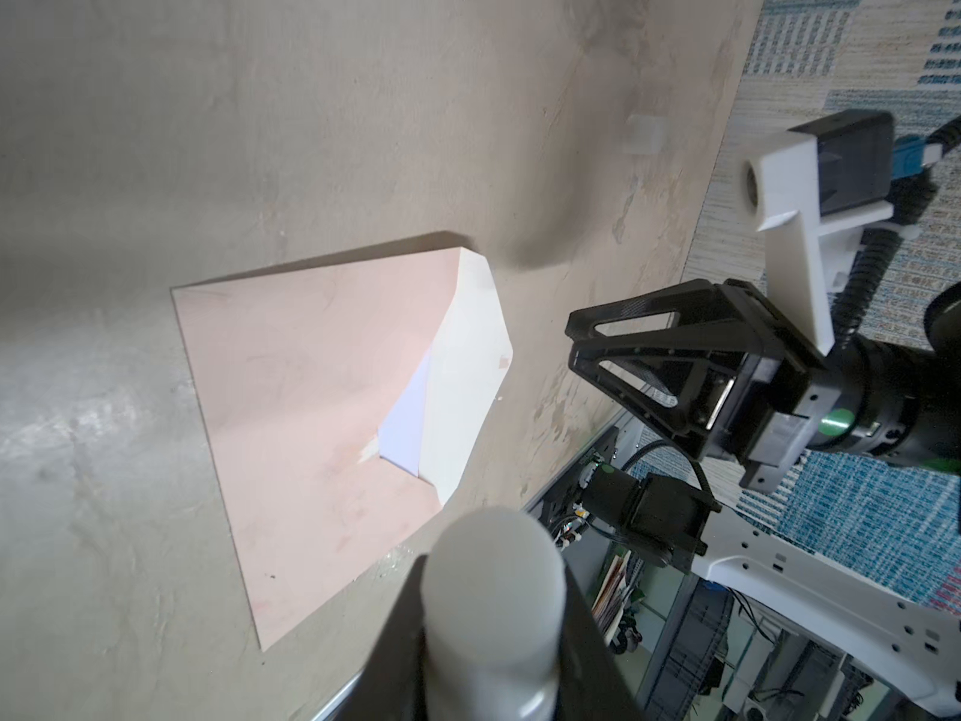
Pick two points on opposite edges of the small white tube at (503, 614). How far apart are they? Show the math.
Real span ~ 2.2 cm
Edge pixels: (424, 614), (563, 614)
Span in the image = 563 - 424 = 139 px
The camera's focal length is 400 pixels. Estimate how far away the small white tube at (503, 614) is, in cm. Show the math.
Depth = focal length * real span / span in the image = 400 * 2.2 / 139 = 6.3 cm
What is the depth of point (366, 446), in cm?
19.4
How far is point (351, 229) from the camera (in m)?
0.152
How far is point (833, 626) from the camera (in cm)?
34.8
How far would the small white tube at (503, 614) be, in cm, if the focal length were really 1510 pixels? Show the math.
Depth = focal length * real span / span in the image = 1510 * 2.2 / 139 = 23.9 cm
